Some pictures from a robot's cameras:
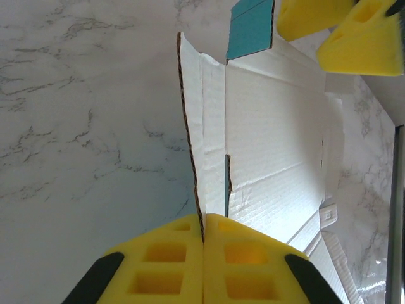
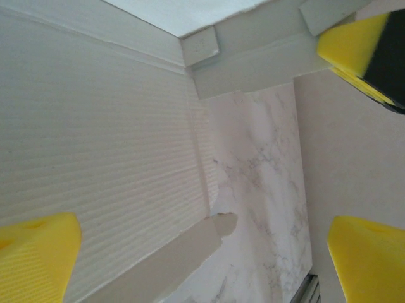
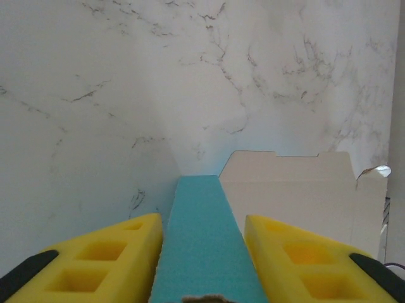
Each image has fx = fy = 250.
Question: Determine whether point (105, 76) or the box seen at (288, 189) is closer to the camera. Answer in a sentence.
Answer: That's point (105, 76).

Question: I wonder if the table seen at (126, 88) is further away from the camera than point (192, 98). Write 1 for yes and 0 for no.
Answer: 0

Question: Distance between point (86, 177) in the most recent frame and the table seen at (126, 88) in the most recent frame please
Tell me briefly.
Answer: Close to 56 mm.

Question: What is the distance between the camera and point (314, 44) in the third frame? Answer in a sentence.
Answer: I'd say 289 mm.

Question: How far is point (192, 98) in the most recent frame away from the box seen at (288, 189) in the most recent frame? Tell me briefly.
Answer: Best guess: 105 mm.

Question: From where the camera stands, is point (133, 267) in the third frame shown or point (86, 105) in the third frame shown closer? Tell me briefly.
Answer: Looks like point (133, 267) in the third frame shown.

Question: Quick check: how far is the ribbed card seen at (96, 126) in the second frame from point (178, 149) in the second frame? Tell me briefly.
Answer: approx 72 mm

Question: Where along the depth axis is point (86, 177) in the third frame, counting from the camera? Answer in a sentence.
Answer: It's 138 mm away.

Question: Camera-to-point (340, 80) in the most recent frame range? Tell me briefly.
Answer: Depth: 354 mm.

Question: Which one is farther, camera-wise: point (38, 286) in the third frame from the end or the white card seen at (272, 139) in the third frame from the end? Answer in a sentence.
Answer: That would be the white card seen at (272, 139) in the third frame from the end.

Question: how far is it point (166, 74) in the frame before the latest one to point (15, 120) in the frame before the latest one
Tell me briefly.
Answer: Roughly 112 mm.

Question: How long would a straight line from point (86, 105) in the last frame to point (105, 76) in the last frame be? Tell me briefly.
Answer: ~20 mm

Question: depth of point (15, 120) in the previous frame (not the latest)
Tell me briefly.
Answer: Estimated at 100 mm.

